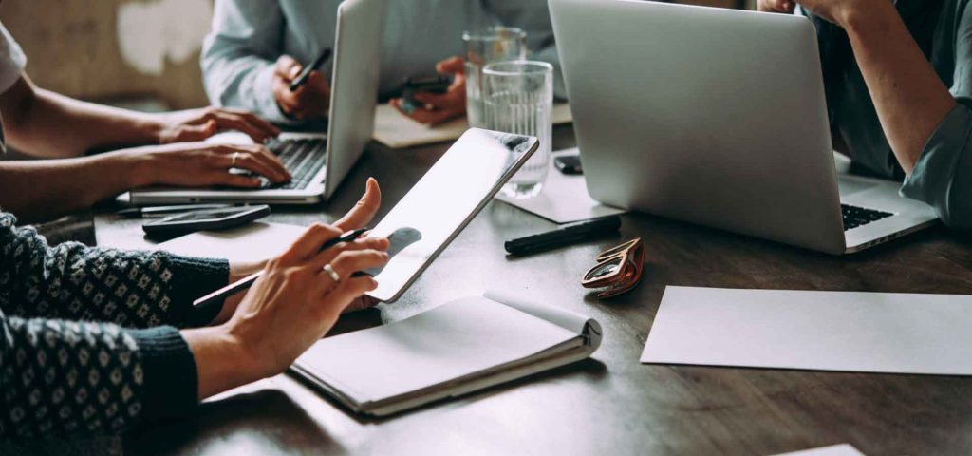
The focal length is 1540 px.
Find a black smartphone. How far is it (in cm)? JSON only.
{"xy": [206, 219], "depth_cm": 129.6}
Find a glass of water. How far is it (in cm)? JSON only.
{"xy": [521, 116], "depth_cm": 139.3}
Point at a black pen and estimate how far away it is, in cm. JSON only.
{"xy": [219, 294], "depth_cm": 107.9}
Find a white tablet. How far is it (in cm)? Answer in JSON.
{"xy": [446, 204], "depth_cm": 115.8}
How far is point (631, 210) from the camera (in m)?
1.333
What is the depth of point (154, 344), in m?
0.968
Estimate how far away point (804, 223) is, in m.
1.198
